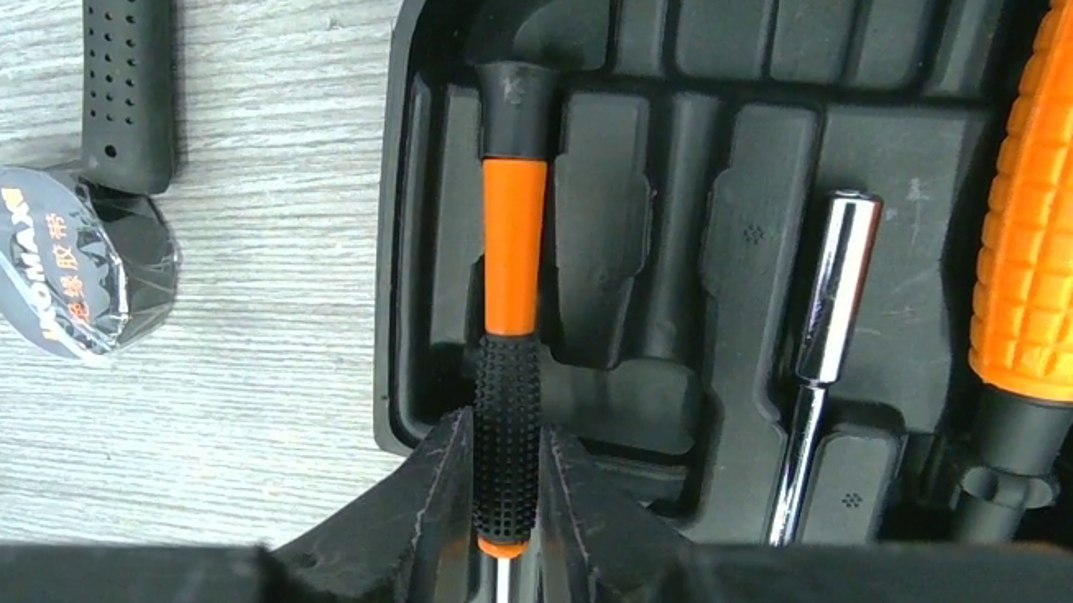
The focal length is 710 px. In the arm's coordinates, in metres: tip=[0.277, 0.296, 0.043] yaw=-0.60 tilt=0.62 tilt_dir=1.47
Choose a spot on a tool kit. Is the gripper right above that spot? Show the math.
Tool kit: at (797, 222)
Spot straight below the gripper: (503, 437)
Gap right in the picture ≈ 0.051 m
Gap up in the picture ≈ 0.047 m
Picture right, in the arm's axes = (cos(yaw), sin(yaw)) = (cos(-0.60), sin(-0.60)) = (0.825, -0.565)
Picture up, in the arm's axes = (-sin(yaw), cos(yaw)) = (0.565, 0.825)
Move = gap right * picture right + gap up * picture up = 0.051 * (0.825, -0.565) + 0.047 * (0.565, 0.825) = (0.069, 0.010) m
Goal = tip + move = (0.277, 0.296) + (0.069, 0.010) = (0.346, 0.306) m
Length of the move = sqrt(0.069^2 + 0.010^2) = 0.070 m
Lined up (within 0.02 m)? 0.070 >= 0.02, so no
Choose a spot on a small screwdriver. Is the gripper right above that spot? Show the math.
Small screwdriver: at (516, 82)
Spot straight below the gripper: (503, 437)
Gap right in the picture ≈ 0.004 m
Gap up in the picture ≈ 0.069 m
Picture right, in the arm's axes = (cos(yaw), sin(yaw)) = (cos(-0.60), sin(-0.60)) = (0.825, -0.565)
Picture up, in the arm's axes = (-sin(yaw), cos(yaw)) = (0.565, 0.825)
Move = gap right * picture right + gap up * picture up = 0.004 * (0.825, -0.565) + 0.069 * (0.565, 0.825) = (0.042, 0.055) m
Goal = tip + move = (0.277, 0.296) + (0.042, 0.055) = (0.319, 0.351) m
Length of the move = sqrt(0.042^2 + 0.055^2) = 0.069 m
Lined up (within 0.02 m)? 0.069 >= 0.02, so no
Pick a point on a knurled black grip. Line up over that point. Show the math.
Knurled black grip: at (128, 46)
Spot straight below the gripper: (503, 437)
Gap right in the picture ≈ -0.096 m
Gap up in the picture ≈ 0.078 m
Picture right, in the arm's axes = (cos(yaw), sin(yaw)) = (cos(-0.60), sin(-0.60)) = (0.825, -0.565)
Picture up, in the arm's axes = (-sin(yaw), cos(yaw)) = (0.565, 0.825)
Move = gap right * picture right + gap up * picture up = -0.096 * (0.825, -0.565) + 0.078 * (0.565, 0.825) = (-0.035, 0.119) m
Goal = tip + move = (0.277, 0.296) + (-0.035, 0.119) = (0.242, 0.415) m
Length of the move = sqrt((-0.035)^2 + 0.119^2) = 0.124 m
Already lined up (within 0.02 m)? 0.124 >= 0.02, so no
